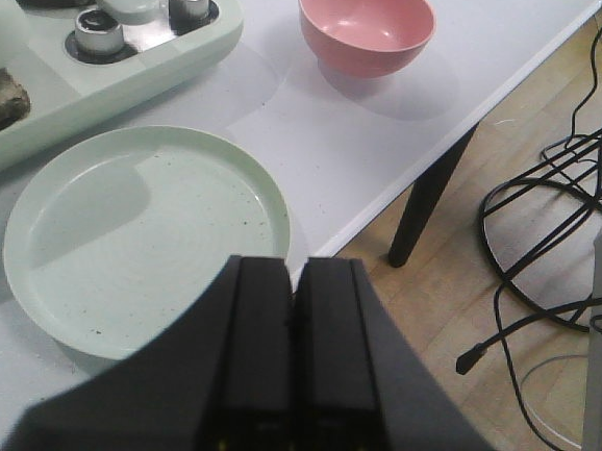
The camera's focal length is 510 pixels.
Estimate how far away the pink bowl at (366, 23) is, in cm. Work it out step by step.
Physical size: about 13.3 cm
Opposite edges: (301, 23), (434, 23)
Size in the image = 434 - 301 = 133 px
Depth = focal length * physical size / size in the image = 510 * 13.3 / 133 = 51.0 cm
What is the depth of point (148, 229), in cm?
36.5
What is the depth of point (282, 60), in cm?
51.5
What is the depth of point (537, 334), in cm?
128.2
